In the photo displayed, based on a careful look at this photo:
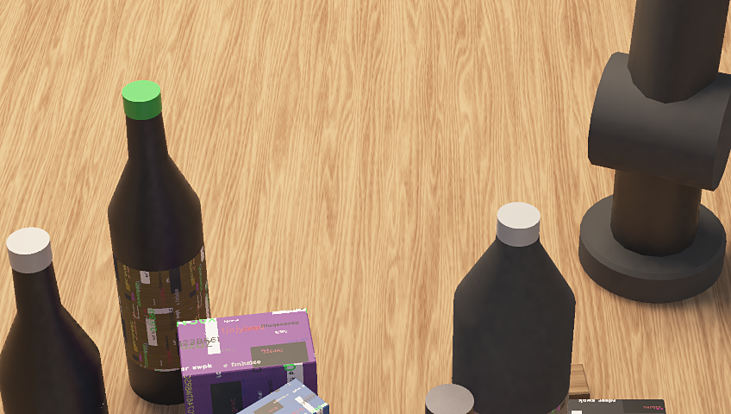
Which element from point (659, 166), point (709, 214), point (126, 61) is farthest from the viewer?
point (126, 61)

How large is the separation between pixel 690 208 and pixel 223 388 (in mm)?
503

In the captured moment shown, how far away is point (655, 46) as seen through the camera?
59.84 inches

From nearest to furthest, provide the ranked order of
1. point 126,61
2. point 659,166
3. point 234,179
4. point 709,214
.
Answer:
point 659,166 → point 709,214 → point 234,179 → point 126,61

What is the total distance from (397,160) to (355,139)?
0.190 feet

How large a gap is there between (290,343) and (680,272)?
43.5 cm

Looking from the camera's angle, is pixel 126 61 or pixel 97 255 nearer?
pixel 97 255

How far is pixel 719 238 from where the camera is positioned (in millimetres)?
1651

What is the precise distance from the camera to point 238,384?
1335 millimetres

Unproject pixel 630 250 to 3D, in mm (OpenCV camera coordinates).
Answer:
(244, 40, 1639)

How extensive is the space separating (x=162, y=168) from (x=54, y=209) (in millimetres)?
376

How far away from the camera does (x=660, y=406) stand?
1468 millimetres

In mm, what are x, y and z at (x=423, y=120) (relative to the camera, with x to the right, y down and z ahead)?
(61, -91, 1870)

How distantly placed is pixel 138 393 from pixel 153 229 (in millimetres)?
191

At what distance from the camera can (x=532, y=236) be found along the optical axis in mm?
1232

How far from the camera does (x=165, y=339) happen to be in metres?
1.490

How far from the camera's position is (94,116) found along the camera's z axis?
6.184 ft

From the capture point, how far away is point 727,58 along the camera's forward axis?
195.5 cm

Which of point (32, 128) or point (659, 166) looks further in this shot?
point (32, 128)

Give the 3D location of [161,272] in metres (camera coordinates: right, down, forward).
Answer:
(-0.166, 0.054, 1.446)

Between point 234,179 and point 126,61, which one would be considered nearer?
point 234,179

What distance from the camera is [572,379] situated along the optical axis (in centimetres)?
152.2

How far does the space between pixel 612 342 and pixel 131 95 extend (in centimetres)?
50.1
